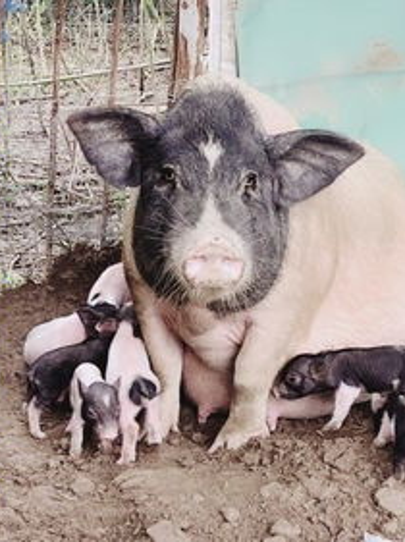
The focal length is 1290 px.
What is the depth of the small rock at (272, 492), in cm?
363.7
